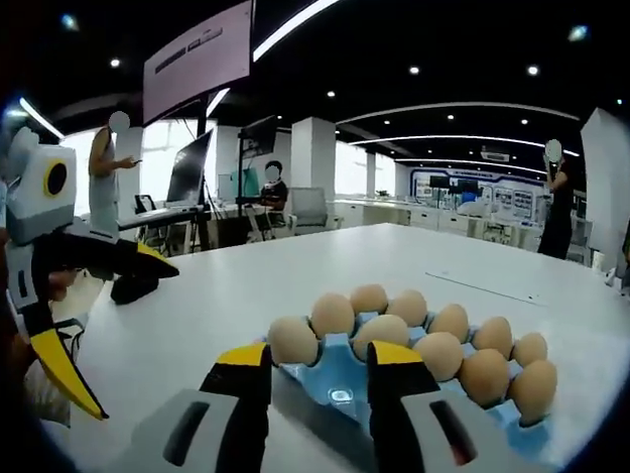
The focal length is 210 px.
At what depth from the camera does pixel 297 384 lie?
0.143 m

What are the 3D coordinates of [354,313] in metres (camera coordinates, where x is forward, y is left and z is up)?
(0.185, -0.036, -0.071)

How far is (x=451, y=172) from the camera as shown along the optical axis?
18.685 ft

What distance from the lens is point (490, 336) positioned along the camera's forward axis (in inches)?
4.49

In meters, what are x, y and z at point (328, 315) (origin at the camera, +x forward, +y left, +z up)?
(0.178, -0.011, -0.069)

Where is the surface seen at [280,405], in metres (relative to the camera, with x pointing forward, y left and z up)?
(0.120, 0.026, -0.125)

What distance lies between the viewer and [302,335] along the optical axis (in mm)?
144

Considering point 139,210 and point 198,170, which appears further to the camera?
point 139,210

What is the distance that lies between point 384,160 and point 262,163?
358.0 centimetres

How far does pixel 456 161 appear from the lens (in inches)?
209.87

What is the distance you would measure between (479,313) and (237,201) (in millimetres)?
1804

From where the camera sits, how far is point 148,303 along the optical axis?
0.785 feet

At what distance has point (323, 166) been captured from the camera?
14.717 ft

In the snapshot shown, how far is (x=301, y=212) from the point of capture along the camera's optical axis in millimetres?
2490

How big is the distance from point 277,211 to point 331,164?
2.566 metres

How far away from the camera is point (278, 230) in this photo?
2521 millimetres

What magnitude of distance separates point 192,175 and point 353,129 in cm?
551.3

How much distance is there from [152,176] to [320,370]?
4.767 m

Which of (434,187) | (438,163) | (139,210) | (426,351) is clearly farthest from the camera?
(438,163)

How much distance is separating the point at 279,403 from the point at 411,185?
22.570 ft

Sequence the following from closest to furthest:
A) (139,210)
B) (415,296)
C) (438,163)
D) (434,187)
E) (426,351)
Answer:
(426,351), (415,296), (139,210), (434,187), (438,163)

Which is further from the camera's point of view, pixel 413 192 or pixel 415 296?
pixel 413 192

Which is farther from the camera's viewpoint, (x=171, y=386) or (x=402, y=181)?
(x=402, y=181)
